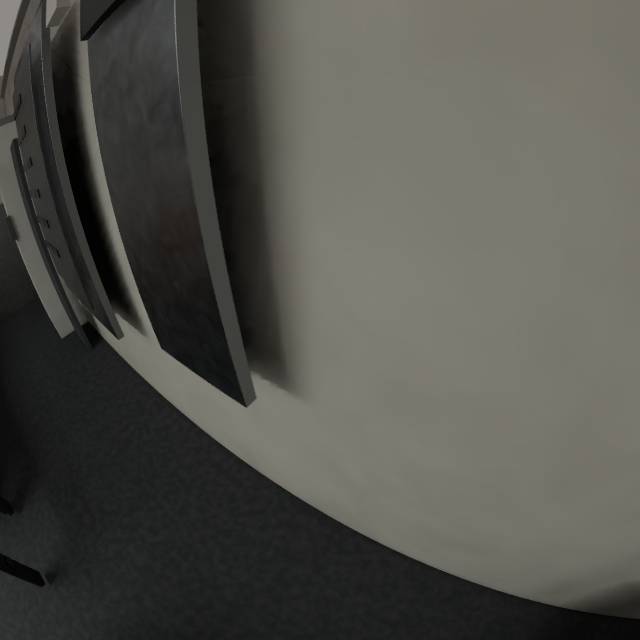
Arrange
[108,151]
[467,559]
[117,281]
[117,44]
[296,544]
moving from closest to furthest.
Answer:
[117,44] < [108,151] < [467,559] < [296,544] < [117,281]

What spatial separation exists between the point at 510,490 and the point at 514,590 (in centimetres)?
100.7

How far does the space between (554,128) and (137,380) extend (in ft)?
8.873

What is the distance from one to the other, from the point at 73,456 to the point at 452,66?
103.35 inches

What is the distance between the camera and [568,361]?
38.6 cm

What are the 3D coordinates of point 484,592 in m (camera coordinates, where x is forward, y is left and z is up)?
(0.976, -0.803, -1.329)

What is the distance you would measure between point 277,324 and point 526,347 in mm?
548

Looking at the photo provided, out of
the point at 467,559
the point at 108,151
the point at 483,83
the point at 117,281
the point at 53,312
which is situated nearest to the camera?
the point at 483,83

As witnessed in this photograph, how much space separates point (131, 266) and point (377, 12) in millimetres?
797

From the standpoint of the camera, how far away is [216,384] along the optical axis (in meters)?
0.783

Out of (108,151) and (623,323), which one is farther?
(108,151)

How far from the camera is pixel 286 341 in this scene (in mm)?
778

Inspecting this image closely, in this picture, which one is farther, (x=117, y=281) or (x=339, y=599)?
(x=117, y=281)

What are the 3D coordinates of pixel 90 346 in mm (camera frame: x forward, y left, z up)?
(2461, 2200, -254)

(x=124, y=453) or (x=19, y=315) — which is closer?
(x=124, y=453)

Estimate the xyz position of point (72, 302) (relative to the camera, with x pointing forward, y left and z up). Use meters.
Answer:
(2.649, 2.651, 0.187)

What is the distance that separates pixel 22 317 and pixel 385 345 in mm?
4905

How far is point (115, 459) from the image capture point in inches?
63.87

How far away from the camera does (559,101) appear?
0.229 m

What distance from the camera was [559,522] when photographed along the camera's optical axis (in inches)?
21.51

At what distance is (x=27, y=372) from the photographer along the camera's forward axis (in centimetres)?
219.8

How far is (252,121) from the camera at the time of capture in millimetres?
487

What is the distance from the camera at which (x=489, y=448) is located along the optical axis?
1.880 feet
